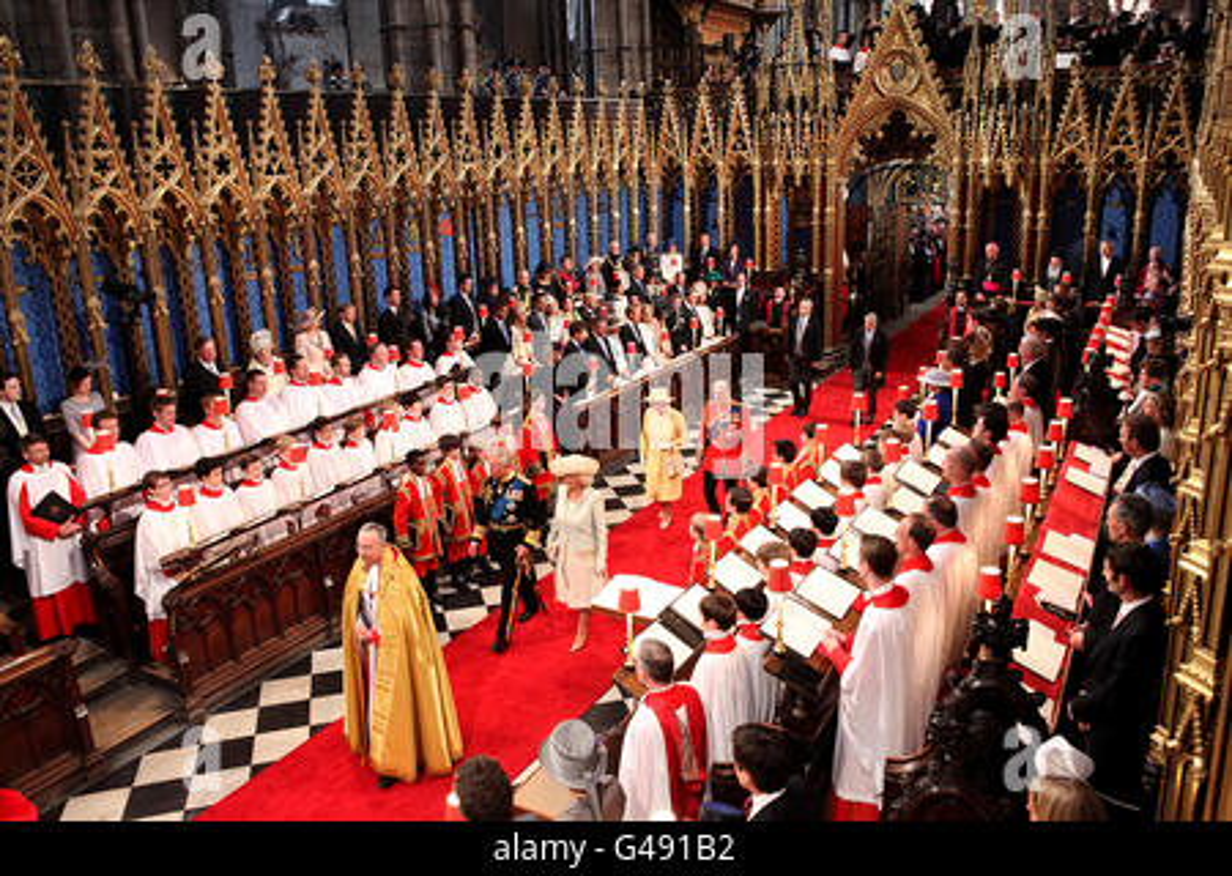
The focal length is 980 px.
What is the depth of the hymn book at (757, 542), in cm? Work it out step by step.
Edge pixels: (739, 547), (774, 532)
Actual span ≈ 28.7 cm
Span in the image = √((774 - 739)² + (547 - 532)²) = 38 px
Distance from the camera = focal length × actual span / span in the image = 980 × 28.7 / 38 = 740.2 cm
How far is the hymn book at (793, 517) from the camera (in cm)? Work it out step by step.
Edge pixels: (778, 504), (810, 527)
Actual span ≈ 31.6 cm
Span in the image = √((810 - 778)² + (527 - 504)²) = 39 px
Distance from the camera = focal length × actual span / span in the image = 980 × 31.6 / 39 = 794.1 cm
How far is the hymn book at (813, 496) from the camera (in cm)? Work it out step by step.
Edge pixels: (800, 483), (832, 506)
Actual span ≈ 32.9 cm
Span in the image = √((832 - 800)² + (506 - 483)²) = 39 px
Distance from the camera = focal length × actual span / span in the image = 980 × 32.9 / 39 = 826.7 cm
